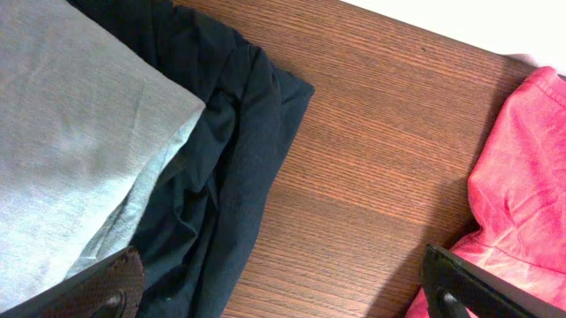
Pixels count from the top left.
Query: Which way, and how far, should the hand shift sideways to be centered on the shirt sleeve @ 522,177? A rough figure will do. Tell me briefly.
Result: Just about 19 centimeters to the right.
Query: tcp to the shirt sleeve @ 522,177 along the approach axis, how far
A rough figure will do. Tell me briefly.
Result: 13 centimeters from the fingertips.
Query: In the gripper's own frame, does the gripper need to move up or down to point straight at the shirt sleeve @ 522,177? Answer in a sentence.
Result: The gripper should go down.
